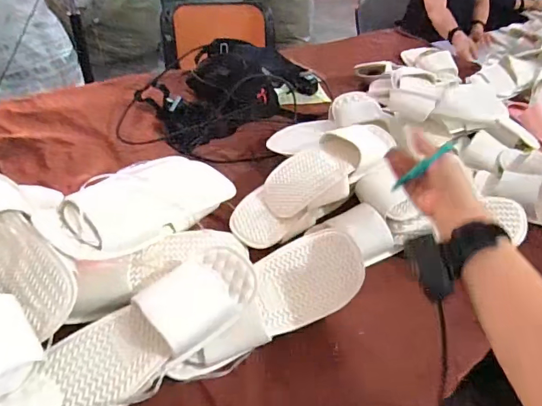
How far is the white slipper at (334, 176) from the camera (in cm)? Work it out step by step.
Edge pixels: (269, 210), (385, 131)
Physical size parallel to the image plane ~ 23.1 cm
Size in pixels = sqrt((385 - 269)**2 + (210 - 131)**2) = 140 px
Focal length ~ 430 px
Depth = focal length * physical size / size in pixels = 430 * 23.1 / 140 = 71.0 cm
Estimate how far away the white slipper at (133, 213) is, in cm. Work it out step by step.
Edge pixels: (50, 241), (218, 171)
Physical size parallel to the image plane ~ 24.9 cm
Size in pixels = sqrt((218 - 50)**2 + (241 - 171)**2) = 182 px
Depth = focal length * physical size / size in pixels = 430 * 24.9 / 182 = 58.8 cm
